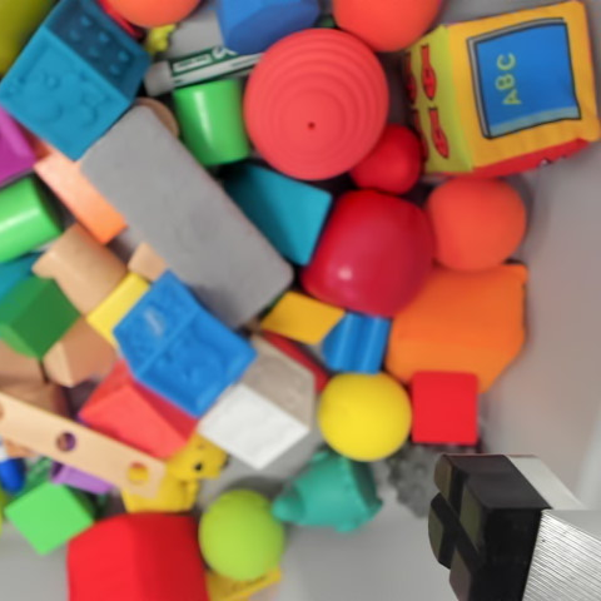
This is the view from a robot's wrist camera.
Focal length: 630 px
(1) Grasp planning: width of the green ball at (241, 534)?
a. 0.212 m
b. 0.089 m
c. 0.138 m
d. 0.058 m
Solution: d. 0.058 m
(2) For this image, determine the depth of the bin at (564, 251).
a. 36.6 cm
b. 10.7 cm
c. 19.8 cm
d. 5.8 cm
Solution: a. 36.6 cm
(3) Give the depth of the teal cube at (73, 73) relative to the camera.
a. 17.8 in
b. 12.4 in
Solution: b. 12.4 in
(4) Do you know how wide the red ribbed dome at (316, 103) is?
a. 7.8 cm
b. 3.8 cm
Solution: a. 7.8 cm
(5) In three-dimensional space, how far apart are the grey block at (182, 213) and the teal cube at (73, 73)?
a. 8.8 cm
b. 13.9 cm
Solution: a. 8.8 cm
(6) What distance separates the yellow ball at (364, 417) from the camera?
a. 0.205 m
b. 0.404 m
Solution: b. 0.404 m
